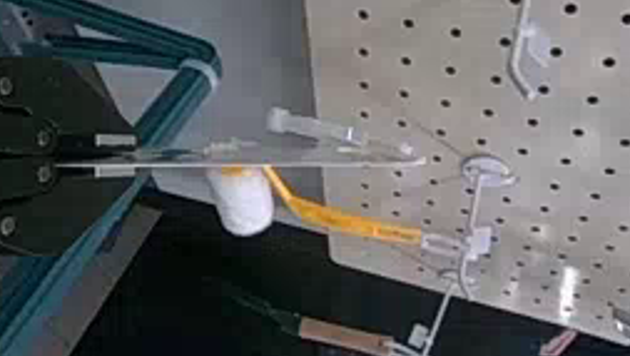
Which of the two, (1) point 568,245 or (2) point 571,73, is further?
(1) point 568,245

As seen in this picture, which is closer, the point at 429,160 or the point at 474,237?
the point at 474,237

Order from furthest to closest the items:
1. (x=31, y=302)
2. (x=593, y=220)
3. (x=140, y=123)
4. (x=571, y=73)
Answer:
(x=593, y=220), (x=571, y=73), (x=140, y=123), (x=31, y=302)

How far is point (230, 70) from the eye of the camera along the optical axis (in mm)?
479

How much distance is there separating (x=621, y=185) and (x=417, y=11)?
0.610 ft

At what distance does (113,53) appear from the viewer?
0.275 meters

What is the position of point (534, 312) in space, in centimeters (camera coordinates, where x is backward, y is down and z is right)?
(-52.8, 13.5, 21.9)

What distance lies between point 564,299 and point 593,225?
0.127m

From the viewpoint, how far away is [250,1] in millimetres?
405

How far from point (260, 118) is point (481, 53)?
0.253 meters

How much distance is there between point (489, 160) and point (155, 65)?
23.5 cm

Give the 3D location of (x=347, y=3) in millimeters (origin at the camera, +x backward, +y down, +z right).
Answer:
(-326, -107, 20)

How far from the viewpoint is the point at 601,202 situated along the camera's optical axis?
37.3 centimetres

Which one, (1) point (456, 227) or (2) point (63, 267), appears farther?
(1) point (456, 227)

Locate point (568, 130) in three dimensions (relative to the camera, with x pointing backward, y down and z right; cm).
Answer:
(-33.4, -3.0, 16.3)

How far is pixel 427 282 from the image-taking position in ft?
1.822

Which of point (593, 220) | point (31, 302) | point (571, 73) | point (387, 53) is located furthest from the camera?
point (593, 220)

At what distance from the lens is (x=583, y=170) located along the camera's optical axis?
35.5cm

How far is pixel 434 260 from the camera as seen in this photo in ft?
1.695

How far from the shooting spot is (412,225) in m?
0.485

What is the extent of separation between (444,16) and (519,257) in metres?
0.250

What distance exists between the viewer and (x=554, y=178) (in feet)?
1.220

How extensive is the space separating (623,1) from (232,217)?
28.8 cm
